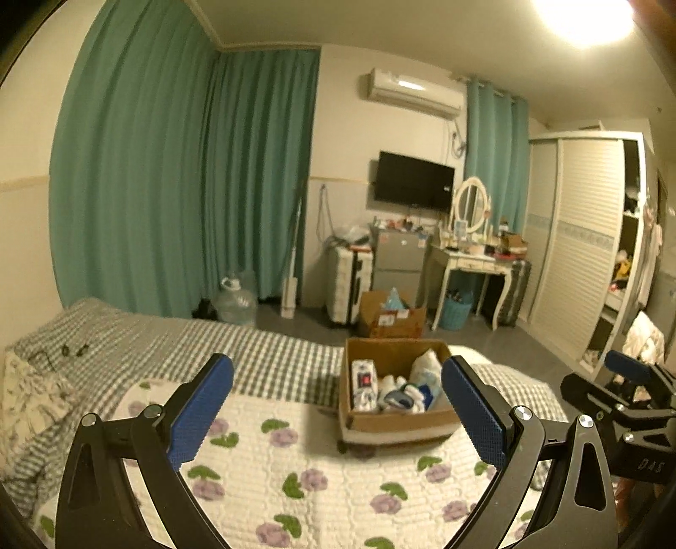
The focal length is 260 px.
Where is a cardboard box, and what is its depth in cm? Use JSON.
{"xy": [376, 321], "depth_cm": 167.8}
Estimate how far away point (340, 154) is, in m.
1.99
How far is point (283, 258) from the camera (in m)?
2.26
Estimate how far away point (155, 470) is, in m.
0.04
